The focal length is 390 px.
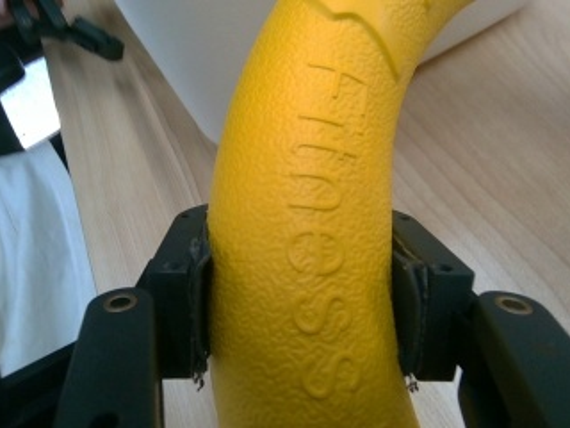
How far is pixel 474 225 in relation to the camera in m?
0.211

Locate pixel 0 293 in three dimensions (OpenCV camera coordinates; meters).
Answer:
(-0.228, 0.064, 0.295)

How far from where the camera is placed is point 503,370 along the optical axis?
0.059m

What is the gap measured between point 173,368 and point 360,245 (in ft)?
0.143

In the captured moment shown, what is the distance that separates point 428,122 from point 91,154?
24.9cm

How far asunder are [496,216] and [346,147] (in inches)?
6.57

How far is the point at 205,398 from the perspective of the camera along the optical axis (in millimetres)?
199

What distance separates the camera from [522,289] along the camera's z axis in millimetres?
193

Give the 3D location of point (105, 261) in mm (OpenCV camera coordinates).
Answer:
(-120, 32, 252)

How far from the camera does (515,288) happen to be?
19.4cm

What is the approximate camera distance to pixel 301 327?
73 millimetres

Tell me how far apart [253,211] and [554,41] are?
26.8 centimetres

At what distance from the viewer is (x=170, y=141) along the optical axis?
28.5 centimetres

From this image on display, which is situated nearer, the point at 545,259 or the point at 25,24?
the point at 545,259

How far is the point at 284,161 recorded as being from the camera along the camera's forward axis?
0.075 meters

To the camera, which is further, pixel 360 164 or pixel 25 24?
pixel 25 24

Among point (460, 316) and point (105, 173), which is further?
point (105, 173)
